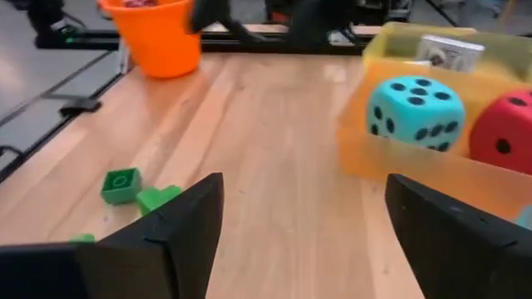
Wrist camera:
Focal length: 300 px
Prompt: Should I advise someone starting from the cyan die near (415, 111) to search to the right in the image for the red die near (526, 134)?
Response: yes

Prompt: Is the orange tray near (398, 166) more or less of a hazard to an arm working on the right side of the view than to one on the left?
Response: more

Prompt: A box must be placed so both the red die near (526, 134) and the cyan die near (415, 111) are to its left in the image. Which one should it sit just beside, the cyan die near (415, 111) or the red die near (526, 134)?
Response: the red die

